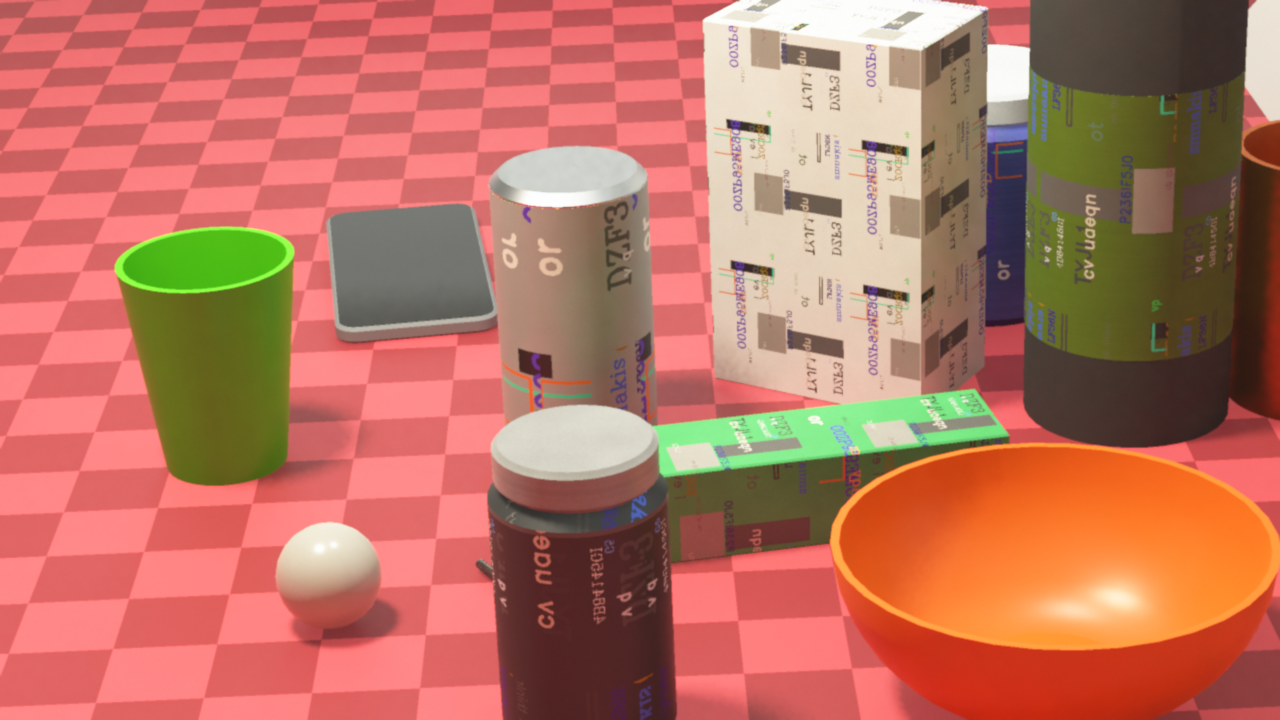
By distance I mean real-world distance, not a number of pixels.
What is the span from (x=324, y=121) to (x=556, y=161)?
0.475 meters

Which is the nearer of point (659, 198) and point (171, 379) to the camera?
point (171, 379)

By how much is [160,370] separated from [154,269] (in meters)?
0.054

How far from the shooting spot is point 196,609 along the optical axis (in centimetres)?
104.6

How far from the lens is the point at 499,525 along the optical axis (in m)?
0.904

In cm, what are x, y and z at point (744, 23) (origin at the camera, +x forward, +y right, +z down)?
(114.9, 4.4, -14.2)

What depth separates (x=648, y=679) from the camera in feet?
3.022

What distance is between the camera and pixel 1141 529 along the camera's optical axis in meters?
1.004

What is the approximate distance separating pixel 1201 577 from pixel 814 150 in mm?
272

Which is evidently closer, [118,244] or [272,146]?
[118,244]

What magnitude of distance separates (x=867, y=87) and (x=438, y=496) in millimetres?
246

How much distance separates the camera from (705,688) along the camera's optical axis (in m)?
0.976

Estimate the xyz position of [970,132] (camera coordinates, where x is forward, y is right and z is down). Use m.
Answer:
(1.164, 0.142, -0.097)

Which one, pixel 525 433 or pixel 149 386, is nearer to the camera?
pixel 525 433

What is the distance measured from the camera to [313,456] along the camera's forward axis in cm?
116.7

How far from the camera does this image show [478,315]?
128.3 centimetres

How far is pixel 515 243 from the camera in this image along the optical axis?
111.4 centimetres

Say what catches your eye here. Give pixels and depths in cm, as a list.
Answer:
- phone (409, 273): 133.6 cm
- jar (582, 567): 89.4 cm
